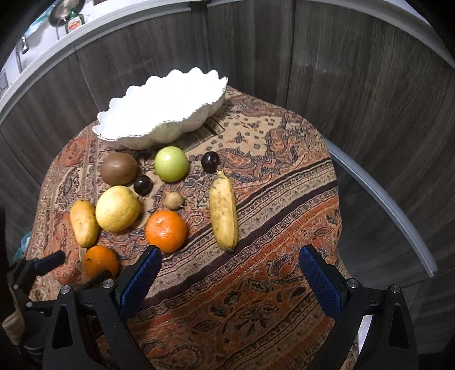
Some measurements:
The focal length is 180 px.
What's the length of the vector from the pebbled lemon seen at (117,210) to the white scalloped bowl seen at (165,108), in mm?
Just about 288 millimeters.
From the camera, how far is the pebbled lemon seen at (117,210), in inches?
It's 6.7 inches away.
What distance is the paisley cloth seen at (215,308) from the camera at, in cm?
It's roughly 15.1 centimeters from the lens.
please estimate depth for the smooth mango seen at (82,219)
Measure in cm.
Depth: 17.8 centimeters.
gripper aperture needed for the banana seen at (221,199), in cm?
Approximately 2.8 centimeters.
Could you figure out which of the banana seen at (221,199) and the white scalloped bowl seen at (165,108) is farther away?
The white scalloped bowl, it's more distant.
